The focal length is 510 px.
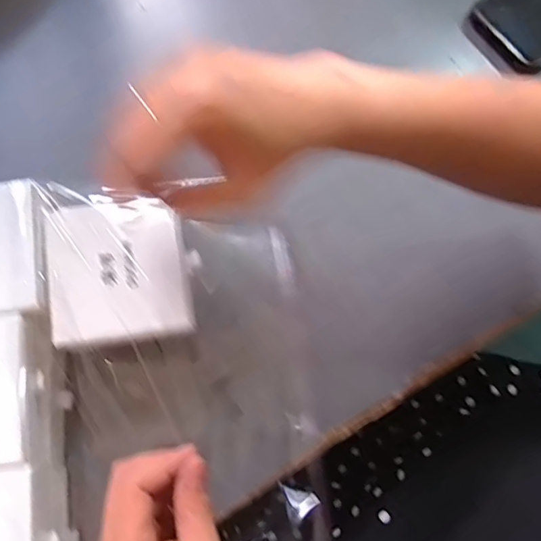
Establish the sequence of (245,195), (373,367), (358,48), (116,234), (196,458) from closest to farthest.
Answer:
(245,195), (196,458), (116,234), (373,367), (358,48)

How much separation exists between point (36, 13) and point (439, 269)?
44.5cm

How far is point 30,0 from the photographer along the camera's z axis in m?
0.462

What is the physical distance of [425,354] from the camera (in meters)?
0.410

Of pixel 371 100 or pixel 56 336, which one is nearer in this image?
pixel 371 100

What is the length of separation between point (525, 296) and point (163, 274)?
0.279 meters

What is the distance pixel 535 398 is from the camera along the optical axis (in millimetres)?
532

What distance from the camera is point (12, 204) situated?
325mm

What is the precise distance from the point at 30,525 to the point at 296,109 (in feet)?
0.907

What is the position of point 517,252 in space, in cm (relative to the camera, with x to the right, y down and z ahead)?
(19.0, -1.5, 43.5)

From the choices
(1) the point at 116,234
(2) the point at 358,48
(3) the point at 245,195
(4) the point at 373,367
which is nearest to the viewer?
(3) the point at 245,195

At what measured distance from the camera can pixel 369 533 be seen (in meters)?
0.412

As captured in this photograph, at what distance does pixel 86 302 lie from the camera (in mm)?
318

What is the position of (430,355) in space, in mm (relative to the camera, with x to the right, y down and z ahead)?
(117, 63, 410)

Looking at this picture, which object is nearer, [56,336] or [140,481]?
[140,481]

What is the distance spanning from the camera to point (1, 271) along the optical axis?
1.034 ft

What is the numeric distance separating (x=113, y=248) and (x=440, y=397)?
1.200 ft

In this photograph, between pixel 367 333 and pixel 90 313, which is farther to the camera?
pixel 367 333

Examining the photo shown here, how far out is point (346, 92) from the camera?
0.258 meters

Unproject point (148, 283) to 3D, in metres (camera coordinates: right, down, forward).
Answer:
(-0.080, 0.008, 0.323)

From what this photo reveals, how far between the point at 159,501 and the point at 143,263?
0.145m

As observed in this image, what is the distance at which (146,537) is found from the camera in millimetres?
269

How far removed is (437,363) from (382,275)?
0.076 meters
